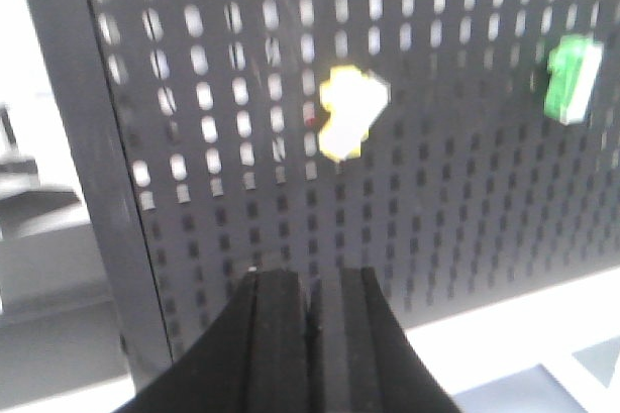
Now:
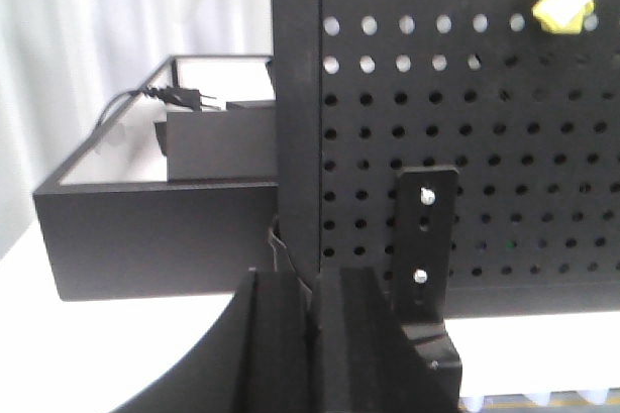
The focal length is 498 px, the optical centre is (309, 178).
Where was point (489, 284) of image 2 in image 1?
hidden
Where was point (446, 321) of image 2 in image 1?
hidden
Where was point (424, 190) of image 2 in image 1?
hidden
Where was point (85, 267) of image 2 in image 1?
out of view
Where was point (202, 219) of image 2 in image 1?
[48, 341]
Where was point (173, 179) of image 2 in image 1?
[8, 309]
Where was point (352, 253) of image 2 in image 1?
hidden
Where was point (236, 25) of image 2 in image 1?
hidden
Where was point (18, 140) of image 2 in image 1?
out of view
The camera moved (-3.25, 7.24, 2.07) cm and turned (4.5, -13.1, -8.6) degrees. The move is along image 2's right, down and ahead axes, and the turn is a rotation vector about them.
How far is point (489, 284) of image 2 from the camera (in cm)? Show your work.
Match in image 1: hidden, so can't triangulate
Estimated depth ~ 27.0 cm
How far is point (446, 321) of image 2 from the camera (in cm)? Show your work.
Match in image 1: hidden, so can't triangulate
Estimated depth ~ 27.9 cm
